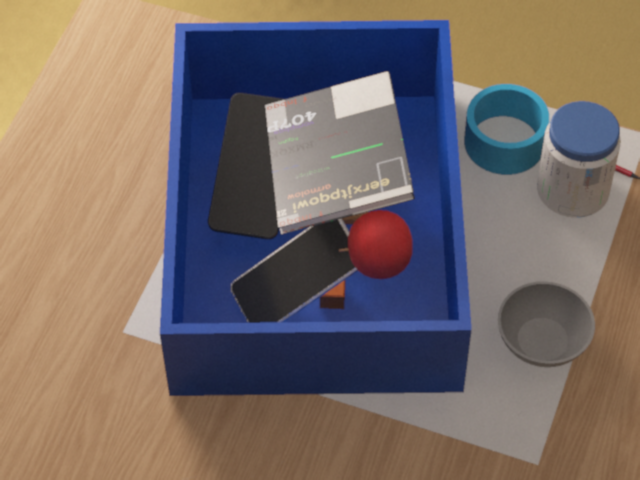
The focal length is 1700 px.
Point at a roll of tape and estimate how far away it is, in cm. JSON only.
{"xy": [512, 107], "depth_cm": 192.1}
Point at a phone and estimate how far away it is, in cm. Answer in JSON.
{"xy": [295, 274], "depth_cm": 175.5}
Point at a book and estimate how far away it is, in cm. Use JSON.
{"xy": [337, 153], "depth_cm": 174.5}
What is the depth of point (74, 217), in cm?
185.9
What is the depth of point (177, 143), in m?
1.765
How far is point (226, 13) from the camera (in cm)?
328.2
